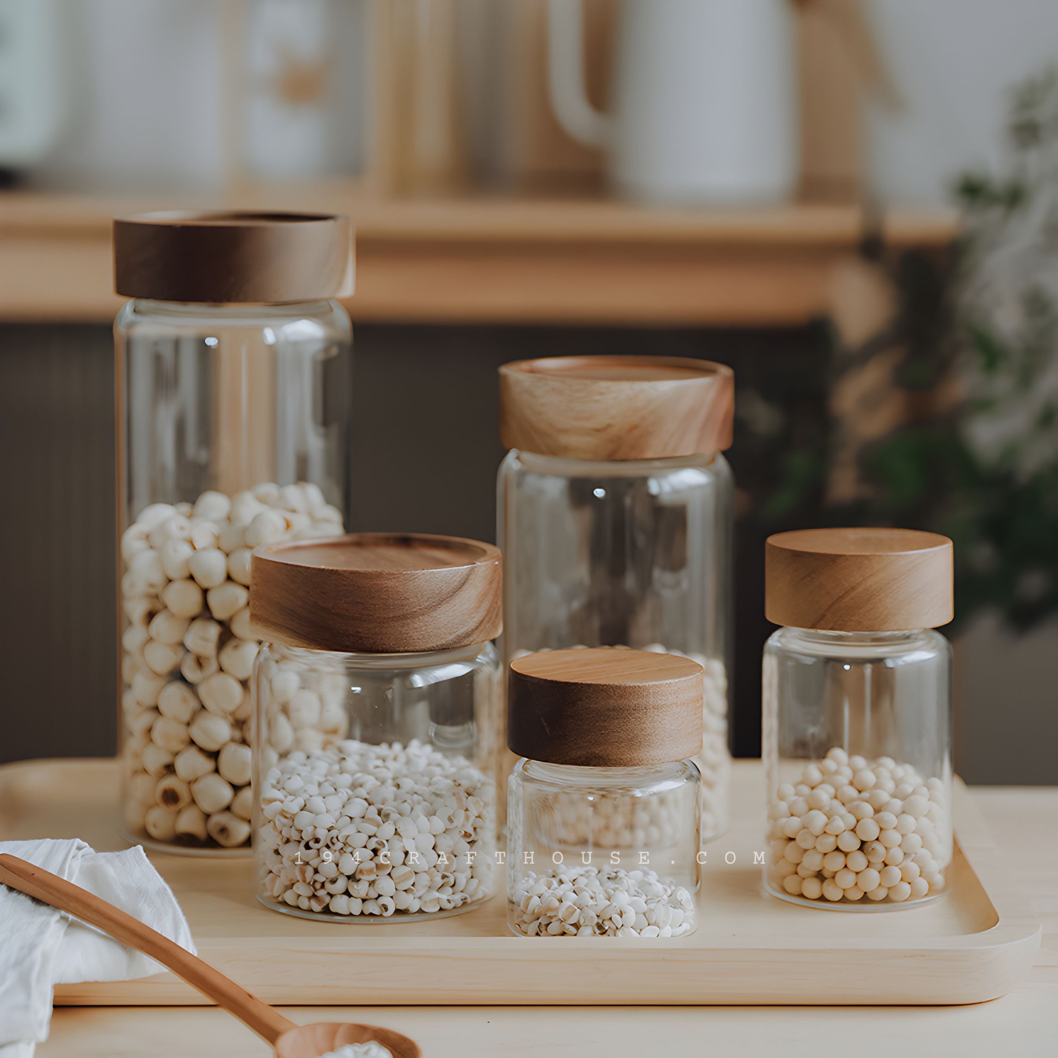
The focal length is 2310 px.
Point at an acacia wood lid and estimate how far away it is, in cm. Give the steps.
Position in the image: (377, 593)
Endpoints: (250, 593), (502, 593)
Apparent size = 502 - 250 = 252 px
Physical size ≈ 7.5 cm
Distance = focal length × physical size / apparent size = 2310 × 7.5 / 252 = 68.8 cm
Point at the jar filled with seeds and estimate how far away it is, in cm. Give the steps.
Position in the image: (215, 488)
Endpoints: (172, 847), (247, 218)
Apparent size = √((247 - 172)² + (847 - 218)²) = 633 px
Physical size ≈ 21.2 cm
Distance = focal length × physical size / apparent size = 2310 × 21.2 / 633 = 77.4 cm
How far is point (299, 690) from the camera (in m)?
0.719
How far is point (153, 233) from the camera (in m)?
0.740
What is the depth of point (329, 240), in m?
0.755
